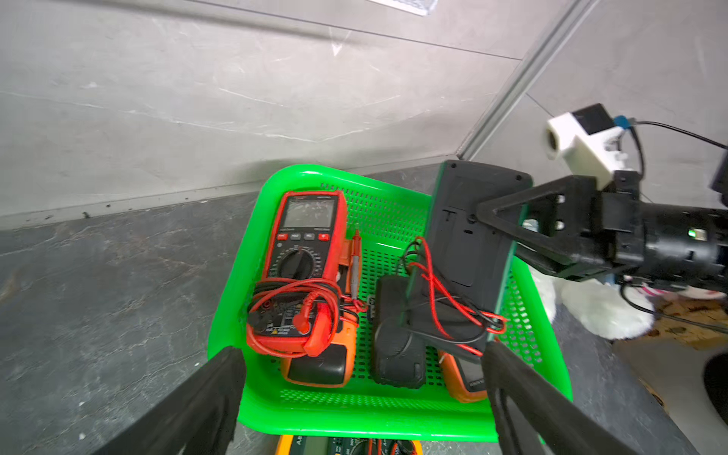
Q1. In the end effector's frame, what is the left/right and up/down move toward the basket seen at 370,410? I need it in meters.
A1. right 0.006 and down 0.149

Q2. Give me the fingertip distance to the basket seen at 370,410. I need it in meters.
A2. 0.162

